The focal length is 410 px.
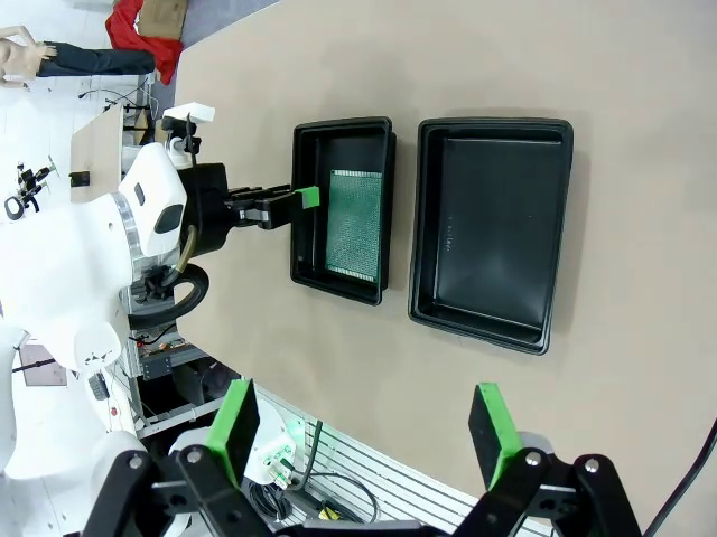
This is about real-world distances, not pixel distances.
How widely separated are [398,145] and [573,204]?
18.6 centimetres

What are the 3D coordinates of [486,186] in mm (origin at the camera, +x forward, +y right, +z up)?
(344, 116, 84)

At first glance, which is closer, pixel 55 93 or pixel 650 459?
pixel 650 459

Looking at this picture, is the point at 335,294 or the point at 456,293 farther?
the point at 335,294

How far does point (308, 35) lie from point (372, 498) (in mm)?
786

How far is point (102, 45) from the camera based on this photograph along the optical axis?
235.1 centimetres

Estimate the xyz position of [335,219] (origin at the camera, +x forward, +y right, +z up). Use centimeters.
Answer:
(46.5, -2.8, 6.9)

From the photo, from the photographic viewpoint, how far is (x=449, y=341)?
0.395 metres

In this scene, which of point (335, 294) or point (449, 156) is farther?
point (335, 294)

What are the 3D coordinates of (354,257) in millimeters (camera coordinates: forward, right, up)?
(456, -5, 24)

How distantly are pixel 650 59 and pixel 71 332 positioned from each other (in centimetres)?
52.8

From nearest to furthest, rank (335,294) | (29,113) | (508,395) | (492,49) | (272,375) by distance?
(492,49) → (508,395) → (335,294) → (272,375) → (29,113)

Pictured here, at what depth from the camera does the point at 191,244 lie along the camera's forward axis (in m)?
0.321

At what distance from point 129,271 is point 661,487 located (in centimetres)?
52.1

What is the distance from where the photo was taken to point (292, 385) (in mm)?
568

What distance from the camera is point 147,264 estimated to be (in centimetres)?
31.1

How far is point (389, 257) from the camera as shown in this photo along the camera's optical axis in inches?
16.58

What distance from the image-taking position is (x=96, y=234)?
0.273m

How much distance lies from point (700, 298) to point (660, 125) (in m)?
0.141

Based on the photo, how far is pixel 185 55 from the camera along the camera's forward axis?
652mm

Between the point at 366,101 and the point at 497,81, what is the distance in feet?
0.497

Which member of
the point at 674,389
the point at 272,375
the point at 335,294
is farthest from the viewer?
the point at 272,375

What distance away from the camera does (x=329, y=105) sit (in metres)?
0.446
